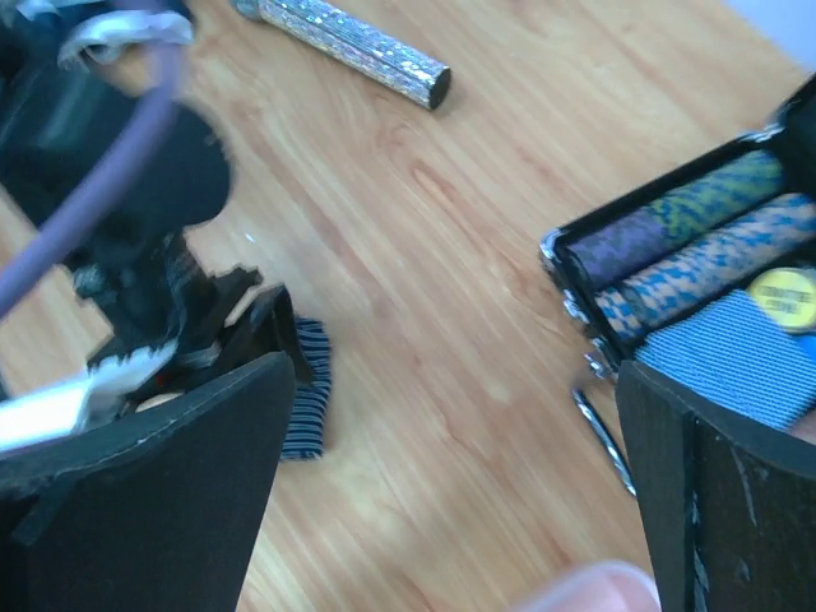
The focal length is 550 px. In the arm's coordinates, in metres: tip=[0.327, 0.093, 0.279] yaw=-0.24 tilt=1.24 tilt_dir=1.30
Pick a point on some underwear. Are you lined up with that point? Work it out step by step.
Underwear: at (307, 409)
Spot straight below the gripper: (438, 455)
Gap right in the picture ≈ -0.095 m
Gap up in the picture ≈ 0.030 m
Picture right, in the arm's axes = (cos(yaw), sin(yaw)) = (cos(-0.24), sin(-0.24)) = (0.971, -0.238)
Picture up, in the arm's axes = (-sin(yaw), cos(yaw)) = (0.238, 0.971)
Move = gap right × picture right + gap up × picture up = -0.095 × (0.971, -0.238) + 0.030 × (0.238, 0.971) = (-0.085, 0.052) m
Goal = tip + move = (0.327, 0.093) + (-0.085, 0.052) = (0.242, 0.145) m
Length of the move = √((-0.085)² + 0.052²) = 0.100 m
Lined up (within 0.02 m)? 0.100 ≥ 0.02, so no
